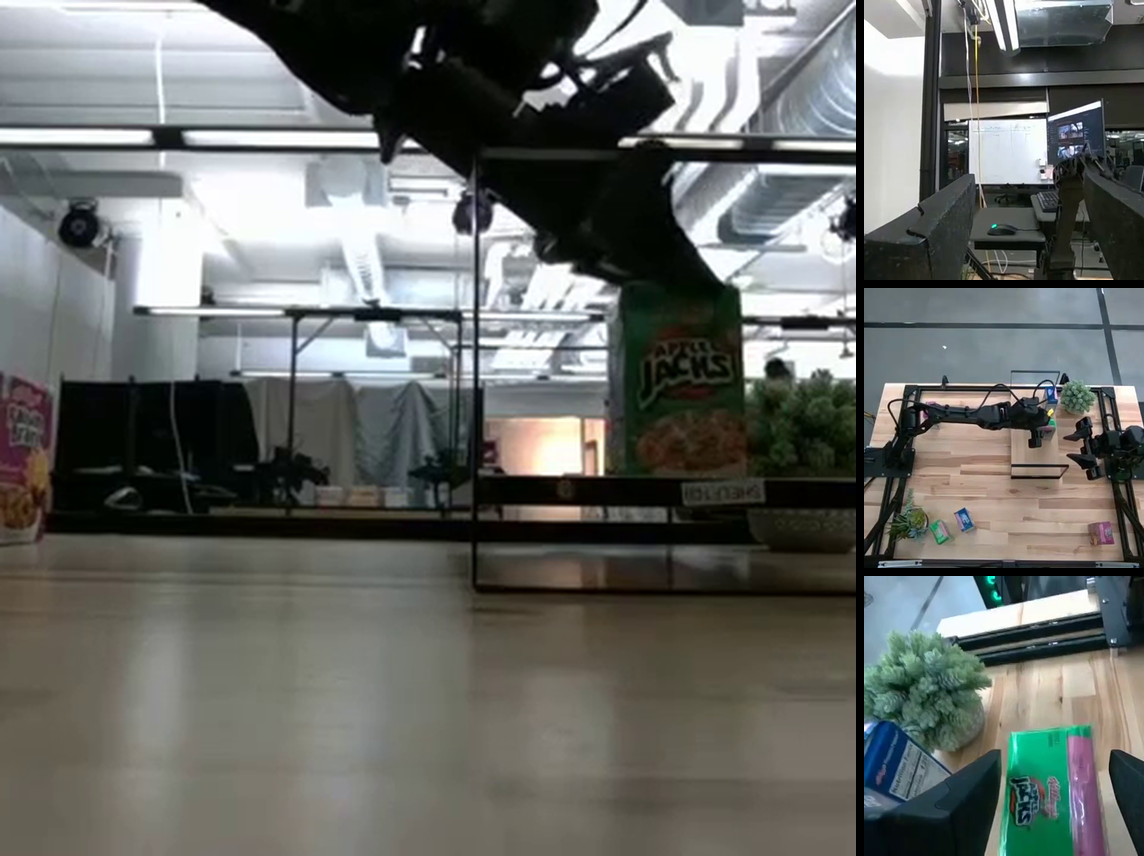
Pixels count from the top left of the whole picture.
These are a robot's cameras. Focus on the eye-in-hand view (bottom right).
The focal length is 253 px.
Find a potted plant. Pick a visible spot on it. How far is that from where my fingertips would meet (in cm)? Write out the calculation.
Where the fingertips would meet: at (1059, 762), depth ≈ 11.0 cm
Potted plant: at (918, 685), depth ≈ 24.9 cm
Ahead = object depth − fingertip depth = 24.9 − 11.0 = 13.9 cm
Right of the fingertips ≈ -12.6 cm
Down from the fingertips ≈ -5.2 cm
Distance = √(ahead² + right² + down²) = √(13.9² + (-12.6)² + (-5.2)²) = 19.5 cm
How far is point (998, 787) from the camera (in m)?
0.10
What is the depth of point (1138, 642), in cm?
34.2
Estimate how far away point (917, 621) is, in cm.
241.9
